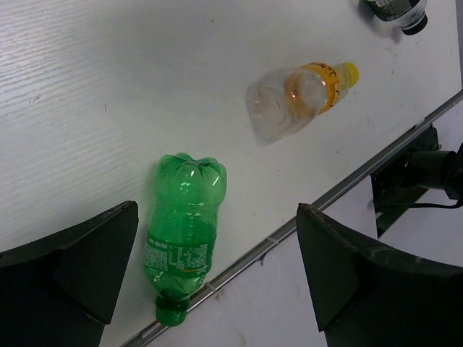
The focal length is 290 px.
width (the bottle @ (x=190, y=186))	2.2 in
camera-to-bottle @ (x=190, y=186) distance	8.7 in
